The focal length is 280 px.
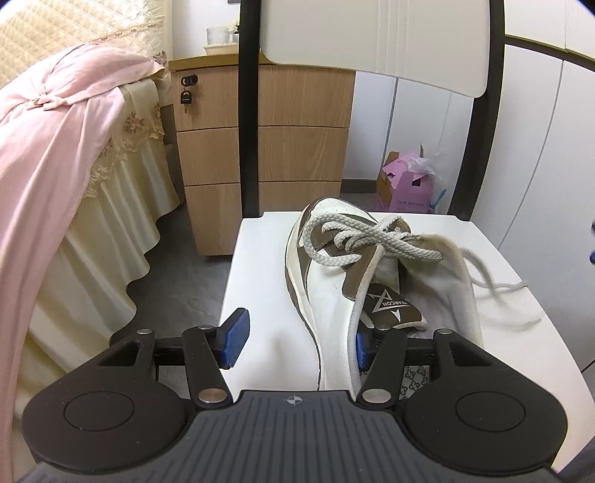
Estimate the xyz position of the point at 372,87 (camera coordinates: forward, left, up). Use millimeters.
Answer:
(932, -307, 634)

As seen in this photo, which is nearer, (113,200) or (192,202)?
(113,200)

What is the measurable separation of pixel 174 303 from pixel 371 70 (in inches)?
28.14

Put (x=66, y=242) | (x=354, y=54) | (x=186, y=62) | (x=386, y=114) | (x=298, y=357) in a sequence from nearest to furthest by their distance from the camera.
(x=298, y=357), (x=354, y=54), (x=66, y=242), (x=186, y=62), (x=386, y=114)

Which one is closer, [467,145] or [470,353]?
[470,353]

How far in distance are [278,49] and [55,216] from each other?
362mm

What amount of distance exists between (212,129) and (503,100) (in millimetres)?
675

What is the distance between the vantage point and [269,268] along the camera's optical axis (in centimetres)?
27.3

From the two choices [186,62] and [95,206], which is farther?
[186,62]

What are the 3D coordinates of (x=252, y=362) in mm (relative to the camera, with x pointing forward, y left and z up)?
(194, 31, -84)

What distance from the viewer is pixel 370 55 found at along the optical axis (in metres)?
0.248

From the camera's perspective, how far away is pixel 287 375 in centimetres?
18.7

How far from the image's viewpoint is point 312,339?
0.698ft

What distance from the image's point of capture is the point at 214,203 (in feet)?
2.272

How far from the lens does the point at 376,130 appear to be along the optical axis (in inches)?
41.63

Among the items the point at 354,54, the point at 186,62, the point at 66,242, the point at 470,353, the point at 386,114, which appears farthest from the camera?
the point at 386,114

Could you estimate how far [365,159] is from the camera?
1.144m

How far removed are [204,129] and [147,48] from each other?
439 millimetres

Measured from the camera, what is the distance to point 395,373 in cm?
6.8

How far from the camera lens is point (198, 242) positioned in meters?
0.769

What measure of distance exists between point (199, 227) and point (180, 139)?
10.02 inches

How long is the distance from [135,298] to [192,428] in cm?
80.7

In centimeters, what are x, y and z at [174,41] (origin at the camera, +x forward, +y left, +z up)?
(71.4, 42.4, 73.3)
